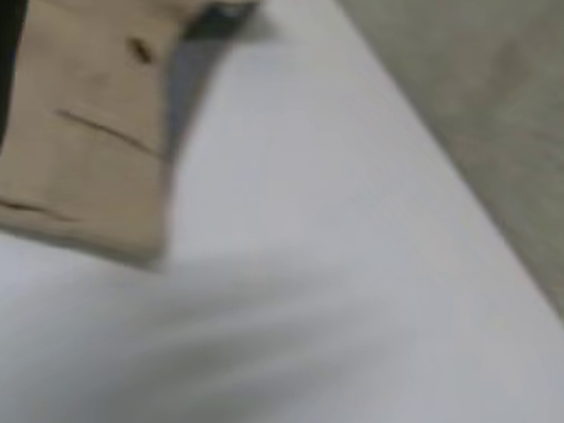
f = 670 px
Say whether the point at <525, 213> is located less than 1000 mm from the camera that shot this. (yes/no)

Yes

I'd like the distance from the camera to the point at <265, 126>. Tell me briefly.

The camera is 463 mm from the point at <265, 126>.

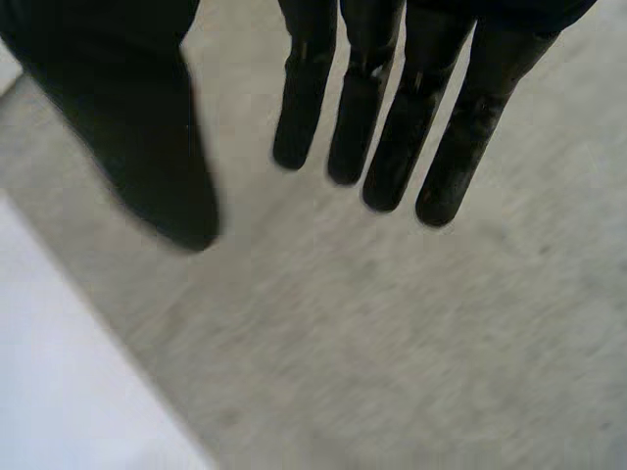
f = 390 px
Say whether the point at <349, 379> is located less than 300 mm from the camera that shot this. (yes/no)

No

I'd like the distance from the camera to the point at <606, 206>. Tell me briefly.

The camera is 550 mm from the point at <606, 206>.

